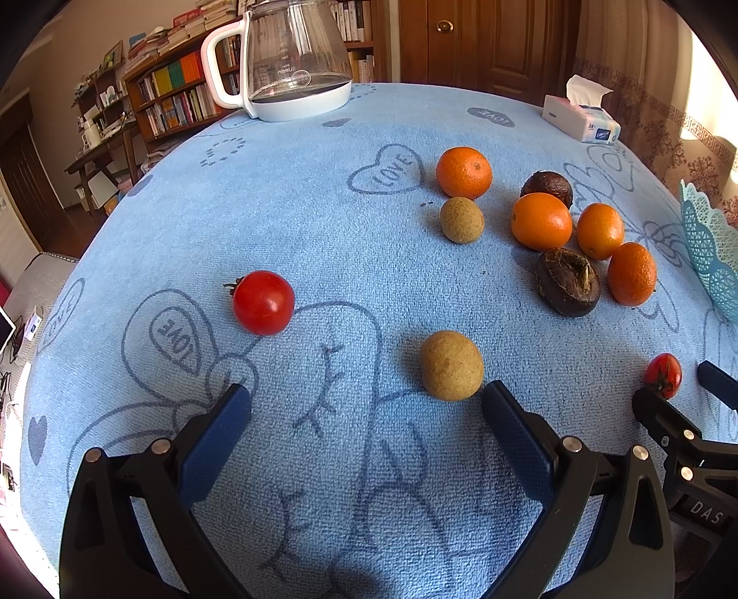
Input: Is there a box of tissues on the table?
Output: Yes, there is a tissue box on the table.
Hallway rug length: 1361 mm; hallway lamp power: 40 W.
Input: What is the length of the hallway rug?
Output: The hallway rug is 1361 mm long.
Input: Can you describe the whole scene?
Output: A table covered with a blue patterned cloth has small fruits, tomatoes and dark mushroom-like items scattered on it, with black gripper jaws in the foreground. A glass pitcher with a white handle and a tissue box stand toward the back of the table. Behind it are bookshelves, wooden doors and a patterned curtain.
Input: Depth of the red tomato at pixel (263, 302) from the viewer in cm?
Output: 11.4 centimeters
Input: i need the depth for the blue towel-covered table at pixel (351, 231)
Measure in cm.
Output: 16.6 centimeters
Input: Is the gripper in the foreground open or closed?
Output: The gripper is open.
